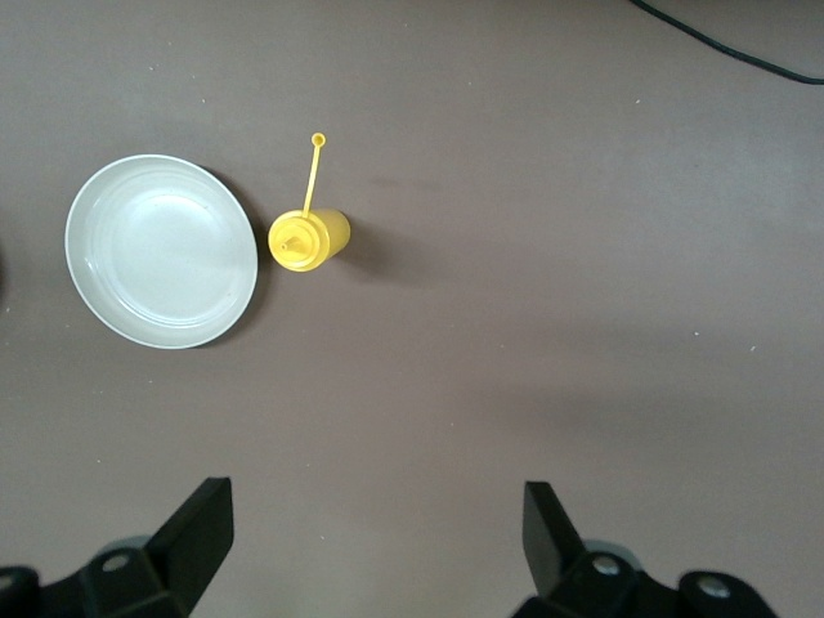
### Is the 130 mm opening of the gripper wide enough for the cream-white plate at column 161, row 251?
no

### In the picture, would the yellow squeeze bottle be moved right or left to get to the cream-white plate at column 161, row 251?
left

